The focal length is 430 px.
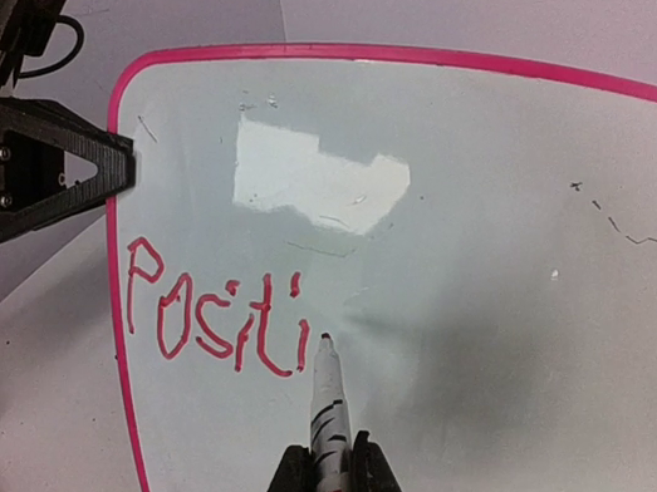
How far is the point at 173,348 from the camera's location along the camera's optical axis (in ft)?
0.609

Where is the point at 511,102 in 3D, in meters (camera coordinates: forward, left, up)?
(0.131, -0.062, 0.048)

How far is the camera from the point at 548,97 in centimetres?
12.8

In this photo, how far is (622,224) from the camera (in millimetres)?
129

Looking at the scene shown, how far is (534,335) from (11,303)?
57.7 centimetres

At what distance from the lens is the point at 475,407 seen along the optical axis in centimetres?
15.5

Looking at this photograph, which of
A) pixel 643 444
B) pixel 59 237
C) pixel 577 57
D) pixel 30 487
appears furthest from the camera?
pixel 59 237

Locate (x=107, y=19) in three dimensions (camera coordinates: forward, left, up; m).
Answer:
(0.470, 0.294, 0.301)

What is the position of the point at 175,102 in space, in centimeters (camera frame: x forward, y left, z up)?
(16.2, 6.2, 5.8)

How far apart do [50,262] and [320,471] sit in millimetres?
561

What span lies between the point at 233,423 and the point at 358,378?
0.219 feet

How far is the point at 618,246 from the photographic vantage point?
0.131 meters

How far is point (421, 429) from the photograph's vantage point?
0.163 m

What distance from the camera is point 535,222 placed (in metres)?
0.138

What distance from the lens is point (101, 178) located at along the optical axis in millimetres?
166

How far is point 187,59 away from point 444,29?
0.501 m

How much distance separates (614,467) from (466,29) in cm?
55.2

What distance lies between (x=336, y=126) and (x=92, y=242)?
1.611 feet

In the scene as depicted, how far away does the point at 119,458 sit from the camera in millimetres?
311

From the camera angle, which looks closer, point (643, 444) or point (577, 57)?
point (643, 444)

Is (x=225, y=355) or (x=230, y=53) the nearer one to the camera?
(x=230, y=53)

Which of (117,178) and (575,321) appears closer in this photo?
(575,321)

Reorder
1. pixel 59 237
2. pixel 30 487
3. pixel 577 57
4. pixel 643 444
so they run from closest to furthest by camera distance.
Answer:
pixel 643 444 < pixel 30 487 < pixel 577 57 < pixel 59 237
